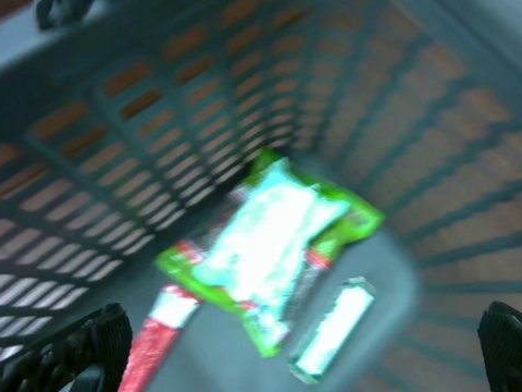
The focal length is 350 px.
The left-right offset of the red packet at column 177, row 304 with respect to the end effector is 11.9 cm to the left.
Ignoring sideways offset, the red packet is ahead of the fingertips along the gripper's axis by 17.6 cm.
